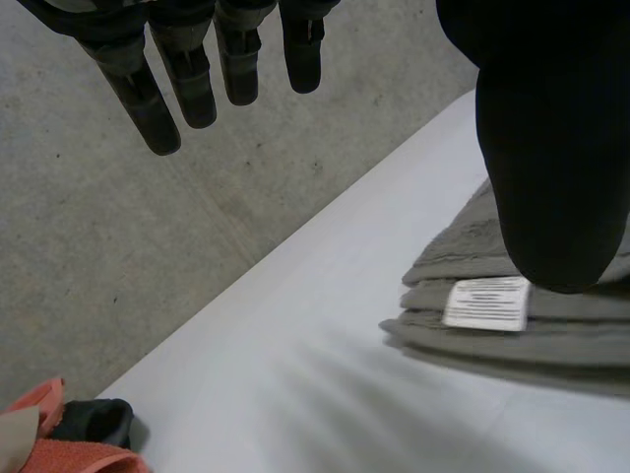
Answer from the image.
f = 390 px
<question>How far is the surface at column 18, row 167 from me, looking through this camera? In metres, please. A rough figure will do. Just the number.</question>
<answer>0.54</answer>
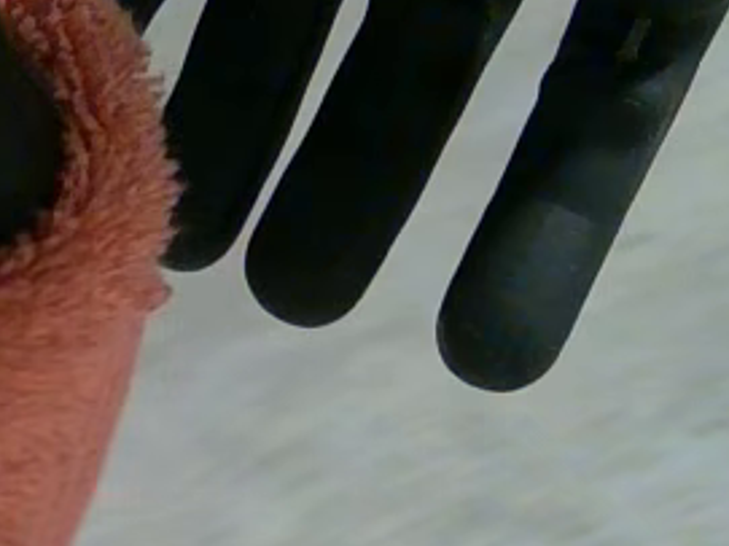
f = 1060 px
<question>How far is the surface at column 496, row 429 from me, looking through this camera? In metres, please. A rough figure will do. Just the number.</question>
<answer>0.55</answer>
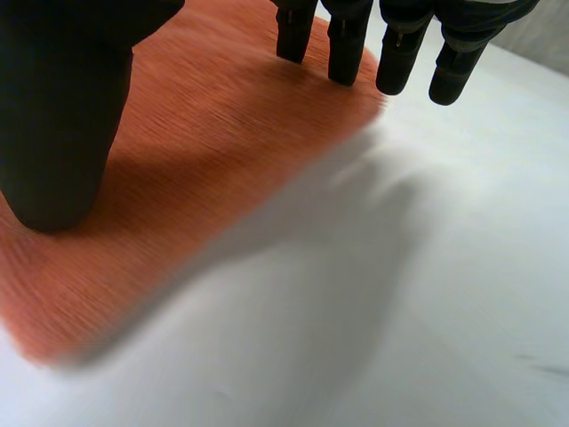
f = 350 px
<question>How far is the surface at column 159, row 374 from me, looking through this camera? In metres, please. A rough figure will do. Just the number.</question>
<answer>0.11</answer>
